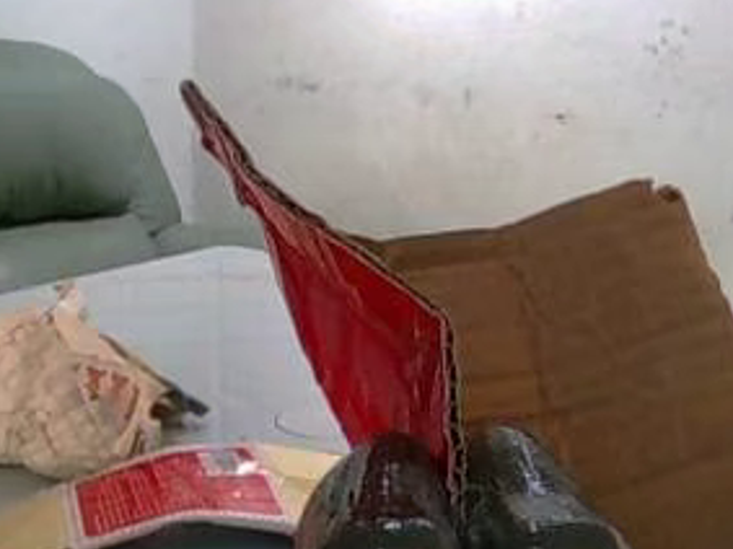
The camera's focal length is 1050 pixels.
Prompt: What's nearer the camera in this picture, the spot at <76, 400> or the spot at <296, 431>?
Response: spot at <76, 400>

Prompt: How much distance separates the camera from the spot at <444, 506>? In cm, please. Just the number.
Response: 8.3

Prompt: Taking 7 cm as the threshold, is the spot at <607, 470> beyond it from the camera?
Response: Yes

